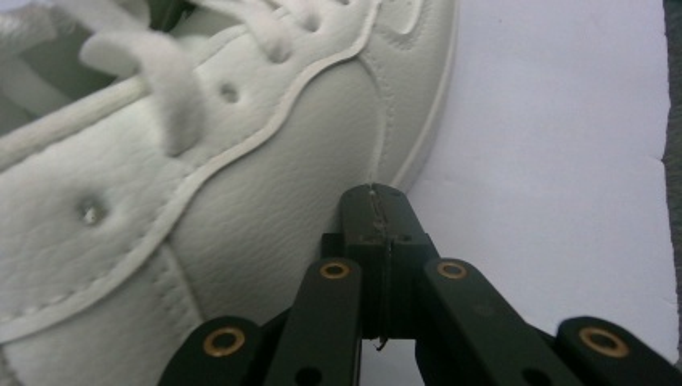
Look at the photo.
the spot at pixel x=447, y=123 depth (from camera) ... 159 mm
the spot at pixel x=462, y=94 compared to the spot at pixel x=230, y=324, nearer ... The spot at pixel x=230, y=324
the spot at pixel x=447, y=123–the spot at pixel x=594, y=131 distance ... 64 mm
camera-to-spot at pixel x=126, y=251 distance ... 76 mm
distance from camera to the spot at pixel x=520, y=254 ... 140 mm
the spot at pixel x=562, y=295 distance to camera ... 135 mm
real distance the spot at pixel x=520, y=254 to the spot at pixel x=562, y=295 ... 21 mm
